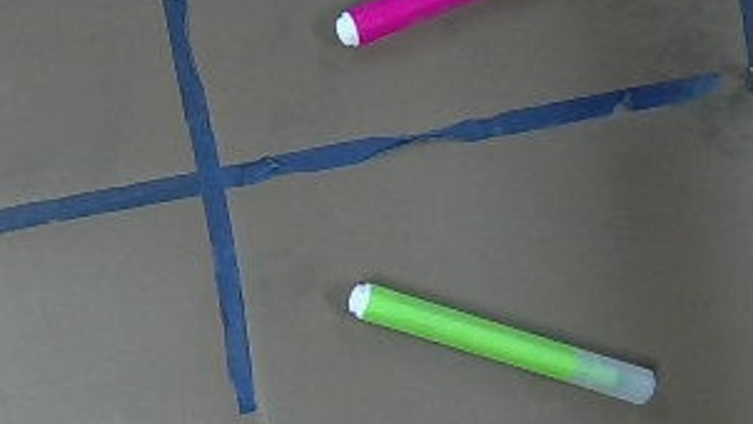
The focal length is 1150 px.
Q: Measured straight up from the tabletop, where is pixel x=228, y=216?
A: It's 0.0 centimeters up.
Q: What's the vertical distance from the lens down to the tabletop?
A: It's 49.7 centimeters up.
